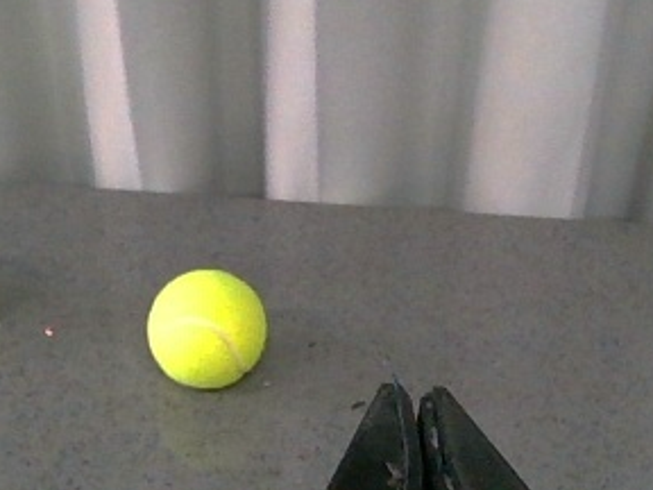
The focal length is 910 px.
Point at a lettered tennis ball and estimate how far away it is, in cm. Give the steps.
Position in the image: (207, 316)
Endpoints: (148, 330), (266, 330)
Span in pixels = 266 - 148 = 118 px
Real span ≈ 6.6 cm
Depth = focal length · real span / span in pixels = 910 · 6.6 / 118 = 50.9 cm
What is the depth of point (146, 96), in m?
0.681
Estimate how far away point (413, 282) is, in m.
0.624
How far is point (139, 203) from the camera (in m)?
0.711
